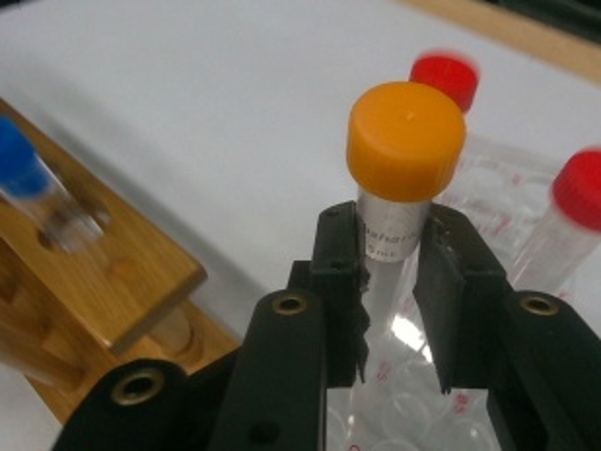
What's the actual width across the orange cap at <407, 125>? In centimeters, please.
1.6
